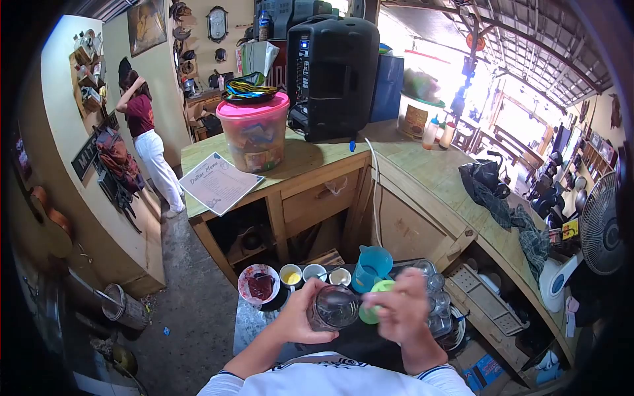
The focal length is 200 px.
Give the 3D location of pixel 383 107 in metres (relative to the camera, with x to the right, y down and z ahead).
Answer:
(0.385, -0.531, 1.140)

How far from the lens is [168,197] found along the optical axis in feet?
5.807

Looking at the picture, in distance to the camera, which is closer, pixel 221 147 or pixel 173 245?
pixel 221 147

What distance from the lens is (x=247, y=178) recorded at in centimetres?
68.6

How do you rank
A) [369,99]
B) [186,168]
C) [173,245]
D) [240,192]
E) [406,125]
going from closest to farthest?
1. [240,192]
2. [186,168]
3. [369,99]
4. [406,125]
5. [173,245]

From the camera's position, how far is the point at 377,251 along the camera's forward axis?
25.24 inches

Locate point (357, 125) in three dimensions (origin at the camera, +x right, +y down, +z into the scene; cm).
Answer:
(16.8, -31.3, 90.0)

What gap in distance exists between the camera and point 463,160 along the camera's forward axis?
894 millimetres

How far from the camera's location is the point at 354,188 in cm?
103.1

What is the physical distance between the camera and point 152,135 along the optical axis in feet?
4.475

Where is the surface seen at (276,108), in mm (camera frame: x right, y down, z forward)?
(-137, -259, 580)

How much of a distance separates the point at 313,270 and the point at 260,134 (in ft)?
1.747

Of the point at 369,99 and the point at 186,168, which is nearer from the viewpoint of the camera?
the point at 186,168

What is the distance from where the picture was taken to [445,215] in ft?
2.166

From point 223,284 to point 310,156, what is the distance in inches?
51.89

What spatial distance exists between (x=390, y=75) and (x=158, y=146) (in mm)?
1999

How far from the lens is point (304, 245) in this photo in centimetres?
108.3

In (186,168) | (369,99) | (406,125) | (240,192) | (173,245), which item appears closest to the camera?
(240,192)

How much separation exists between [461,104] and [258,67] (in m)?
3.845

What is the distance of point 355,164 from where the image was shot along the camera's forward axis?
35.22 inches

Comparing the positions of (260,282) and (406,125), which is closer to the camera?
(260,282)

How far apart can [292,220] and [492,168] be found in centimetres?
97.2

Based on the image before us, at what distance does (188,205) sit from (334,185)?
57.4cm
